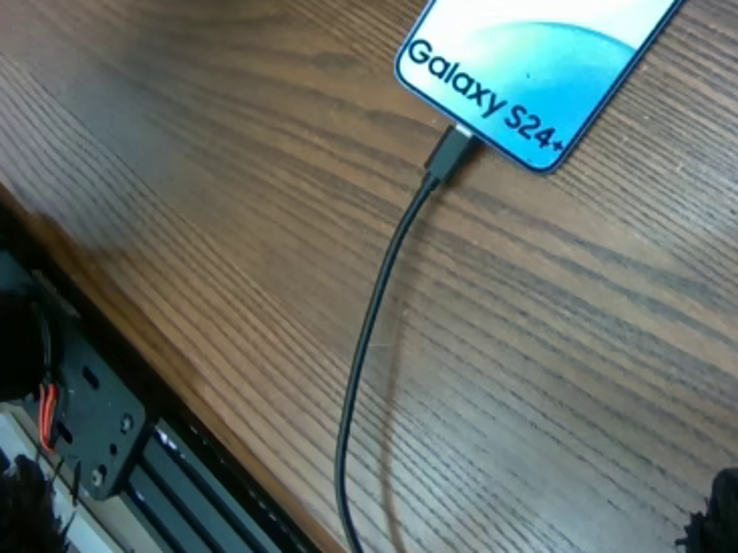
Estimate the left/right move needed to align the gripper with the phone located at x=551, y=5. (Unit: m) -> Close to 0.059 meters to the right.
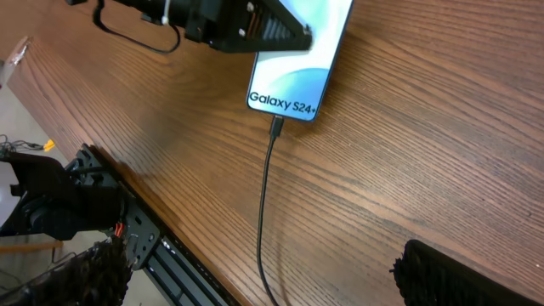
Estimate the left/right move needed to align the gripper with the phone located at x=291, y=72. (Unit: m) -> Close to 0.021 meters to the right.
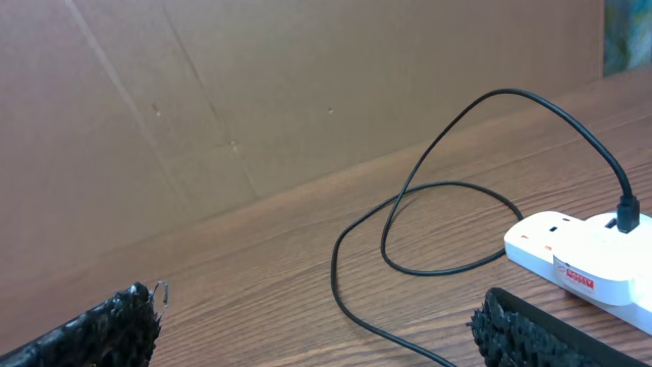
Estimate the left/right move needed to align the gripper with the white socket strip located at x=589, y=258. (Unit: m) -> Close to 0.184 meters to the right.
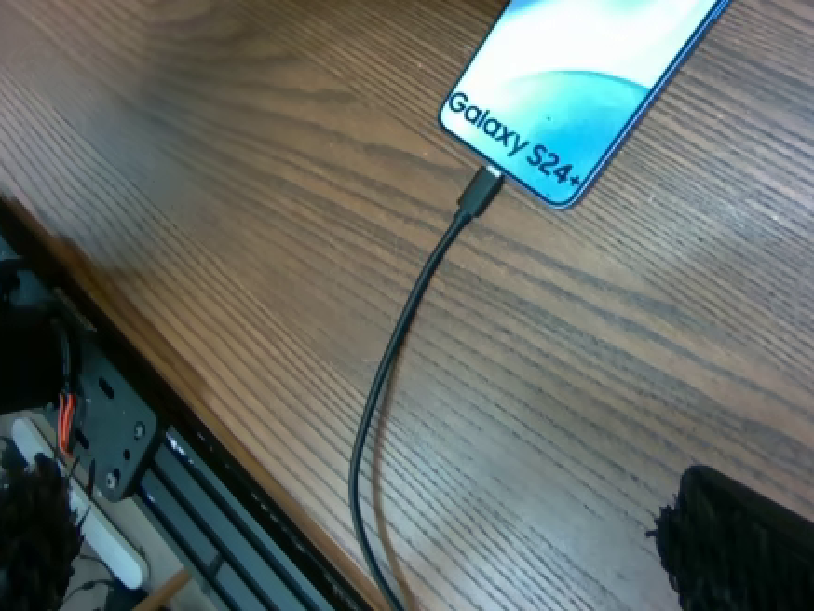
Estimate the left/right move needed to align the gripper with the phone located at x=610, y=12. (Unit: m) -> Close to 0.088 meters to the right.
